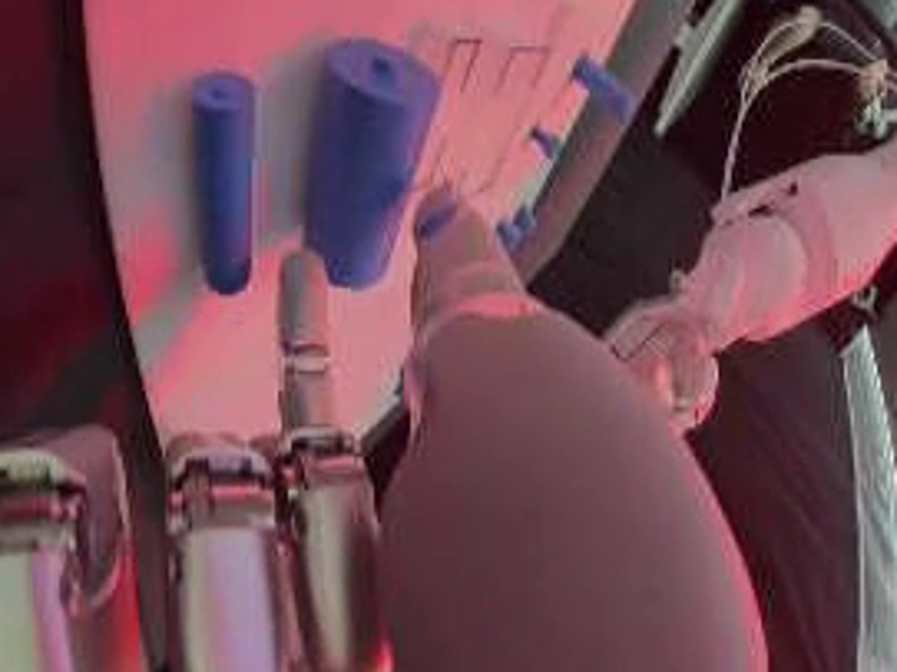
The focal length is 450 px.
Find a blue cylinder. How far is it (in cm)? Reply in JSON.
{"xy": [372, 107], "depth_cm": 10.6}
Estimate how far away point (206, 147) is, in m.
0.088
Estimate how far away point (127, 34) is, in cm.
7.1
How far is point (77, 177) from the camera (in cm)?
8.4
